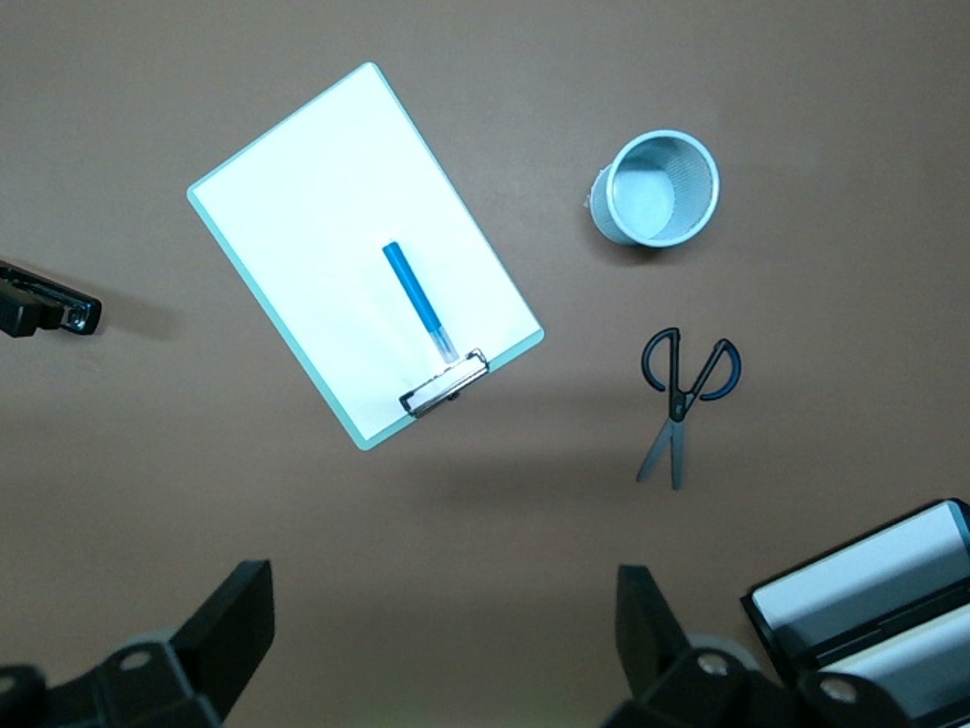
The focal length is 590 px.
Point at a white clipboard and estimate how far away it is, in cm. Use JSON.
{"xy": [326, 197], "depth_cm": 56.4}
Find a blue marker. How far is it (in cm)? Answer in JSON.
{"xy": [414, 299], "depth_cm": 55.9}
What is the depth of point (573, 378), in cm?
58.5
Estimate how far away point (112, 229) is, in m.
0.57
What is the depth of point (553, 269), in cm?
57.1
